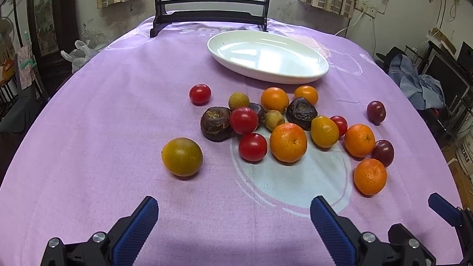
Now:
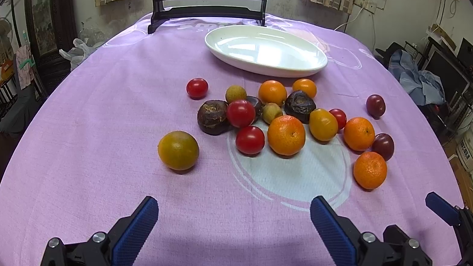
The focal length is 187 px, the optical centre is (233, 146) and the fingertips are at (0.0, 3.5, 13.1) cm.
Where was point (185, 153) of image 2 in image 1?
[188, 159]
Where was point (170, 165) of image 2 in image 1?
[174, 171]
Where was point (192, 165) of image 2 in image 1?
[195, 171]
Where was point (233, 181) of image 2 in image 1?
[236, 187]
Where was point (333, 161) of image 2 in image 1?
[334, 168]
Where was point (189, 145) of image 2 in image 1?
[193, 152]
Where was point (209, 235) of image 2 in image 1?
[212, 240]
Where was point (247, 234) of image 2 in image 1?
[249, 239]
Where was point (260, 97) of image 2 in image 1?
[262, 104]
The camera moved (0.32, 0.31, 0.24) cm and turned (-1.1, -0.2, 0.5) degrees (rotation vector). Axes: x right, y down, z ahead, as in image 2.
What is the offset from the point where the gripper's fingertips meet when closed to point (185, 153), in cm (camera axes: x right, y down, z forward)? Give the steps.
In image 1: (188, 159)
Lens distortion: small
Corrected for the turn = (188, 159) rotated by (1.1, 0.2, -0.5) degrees = (189, 156)
Parallax in x = 189 − 185 = 4 px, too small to triangulate
Depth ≈ 16.4 cm
Right of the camera ≈ -4.4 cm
Down from the camera ≈ 0.6 cm
From the fingertips = (right, down, depth) − fingertips = (-4.4, 0.6, 16.4) − (0.0, 3.5, 13.1) = (-4.4, -2.9, 3.3) cm
Is that point where the fingertips would close? no
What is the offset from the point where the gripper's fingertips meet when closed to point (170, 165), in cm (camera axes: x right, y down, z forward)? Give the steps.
In image 1: (174, 171)
Lens distortion: small
Corrected for the turn = (174, 171) rotated by (1.1, 0.2, -0.5) degrees = (175, 168)
Parallax in x = 175 − 170 = 5 px, too small to triangulate
Depth ≈ 16.6 cm
Right of the camera ≈ -5.9 cm
Down from the camera ≈ 1.7 cm
From the fingertips = (right, down, depth) − fingertips = (-5.9, 1.7, 16.6) − (0.0, 3.5, 13.1) = (-5.9, -1.8, 3.5) cm
Is that point where the fingertips would close? no
